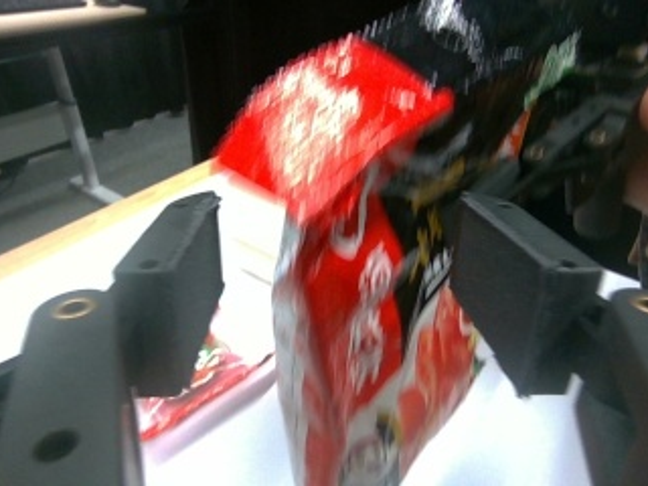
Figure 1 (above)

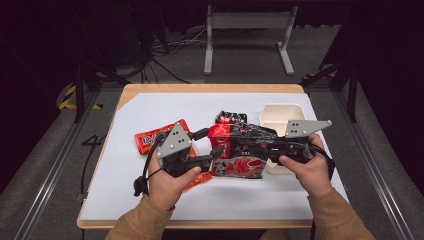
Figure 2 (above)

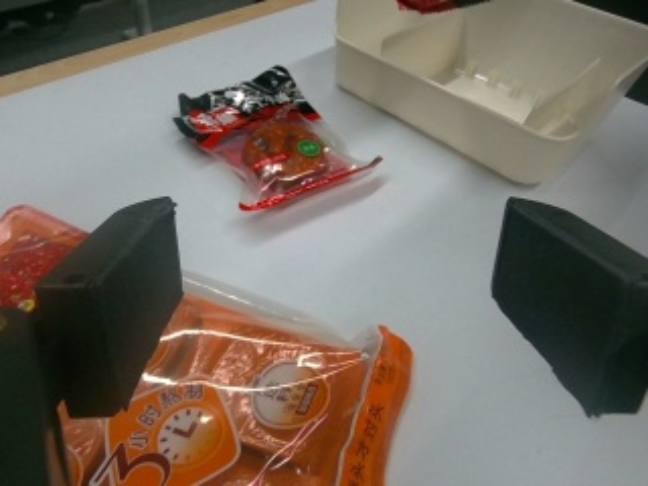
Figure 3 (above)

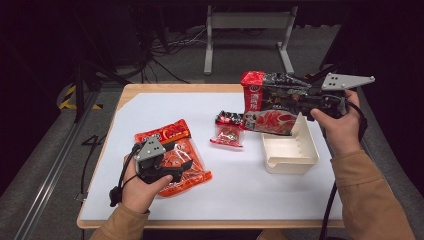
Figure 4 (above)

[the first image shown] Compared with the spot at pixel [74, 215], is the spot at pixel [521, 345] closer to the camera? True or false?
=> true
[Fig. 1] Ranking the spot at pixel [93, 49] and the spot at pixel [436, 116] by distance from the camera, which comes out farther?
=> the spot at pixel [93, 49]
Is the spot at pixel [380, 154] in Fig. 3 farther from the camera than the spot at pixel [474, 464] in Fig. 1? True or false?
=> true
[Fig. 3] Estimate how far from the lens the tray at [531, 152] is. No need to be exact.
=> 0.3 meters
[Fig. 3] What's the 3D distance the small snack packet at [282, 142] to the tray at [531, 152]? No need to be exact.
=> 0.2 meters
